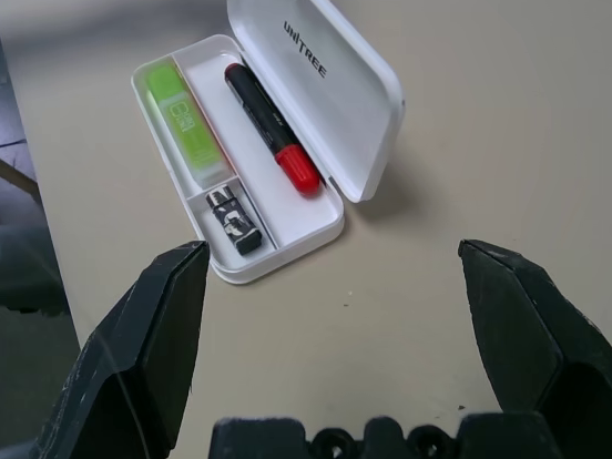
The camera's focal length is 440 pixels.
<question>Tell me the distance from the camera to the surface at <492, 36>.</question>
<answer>It's about 34.6 centimeters away.</answer>
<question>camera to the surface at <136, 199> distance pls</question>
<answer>Maybe 29.2 centimeters.</answer>
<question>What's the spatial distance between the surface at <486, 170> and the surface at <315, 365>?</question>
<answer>It comes to 16.7 centimeters.</answer>
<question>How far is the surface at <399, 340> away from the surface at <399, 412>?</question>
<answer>Approximately 3.6 centimeters.</answer>
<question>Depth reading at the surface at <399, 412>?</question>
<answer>It's 21.6 centimeters away.</answer>
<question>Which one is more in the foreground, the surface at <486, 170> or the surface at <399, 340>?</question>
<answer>The nearer one is the surface at <399, 340>.</answer>
